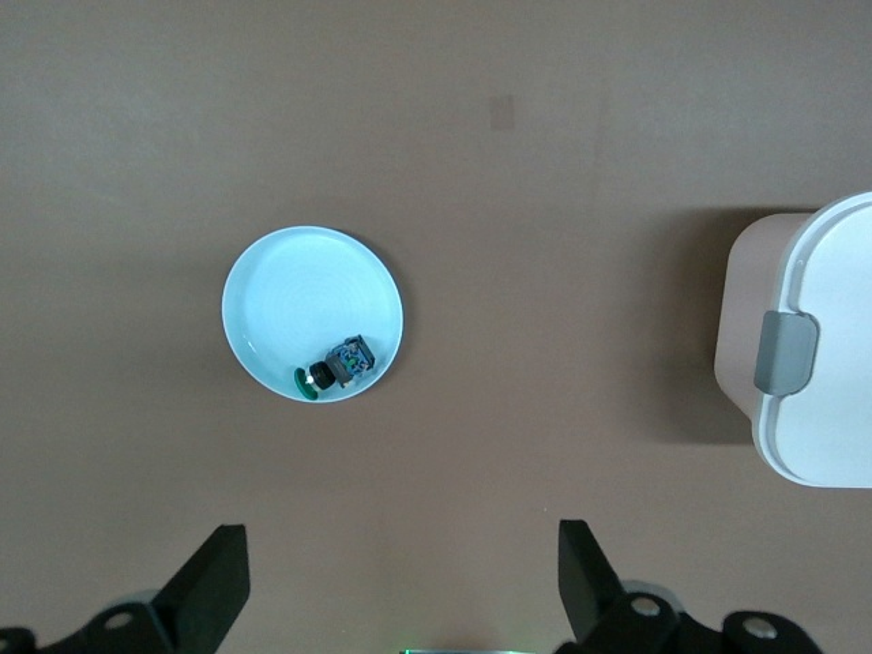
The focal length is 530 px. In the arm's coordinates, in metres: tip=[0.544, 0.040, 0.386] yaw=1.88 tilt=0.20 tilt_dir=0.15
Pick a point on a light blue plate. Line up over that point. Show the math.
Light blue plate: at (307, 289)
Where the gripper would land: (441, 286)
Error right in the image ~ -0.138 m
Error up in the image ~ 0.000 m
Image right, in the arm's axes = (cos(yaw), sin(yaw)) = (cos(1.88), sin(1.88)) = (-0.304, 0.953)
Image up, in the arm's axes = (-sin(yaw), cos(yaw)) = (-0.953, -0.304)
Move = error right * image right + error up * image up = -0.138 * (-0.304, 0.953) + 0.000 * (-0.953, -0.304) = (0.042, -0.132) m
New position = tip + move = (0.544, 0.040) + (0.042, -0.132) = (0.586, -0.092) m
Length of the move = sqrt(0.042**2 + (-0.132)**2) = 0.139 m
Already lined up (within 0.02 m)? 0.139 >= 0.02, so no
